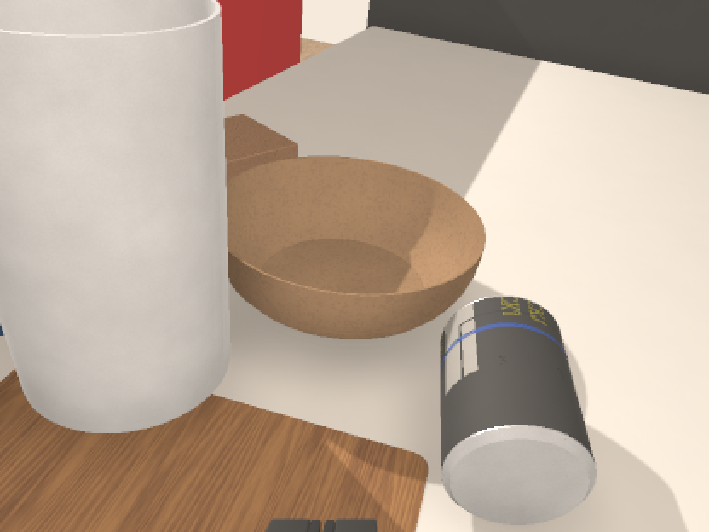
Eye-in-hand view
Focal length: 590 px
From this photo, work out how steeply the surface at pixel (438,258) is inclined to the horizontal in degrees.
47 degrees
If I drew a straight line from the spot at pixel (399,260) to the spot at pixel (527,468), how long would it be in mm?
246mm
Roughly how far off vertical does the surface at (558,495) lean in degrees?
0 degrees
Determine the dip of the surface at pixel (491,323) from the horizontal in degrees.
24 degrees
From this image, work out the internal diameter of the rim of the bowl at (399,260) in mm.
193mm
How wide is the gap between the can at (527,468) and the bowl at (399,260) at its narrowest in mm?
14mm
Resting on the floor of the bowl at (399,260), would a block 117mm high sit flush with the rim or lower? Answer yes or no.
No
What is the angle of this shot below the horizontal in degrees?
34 degrees
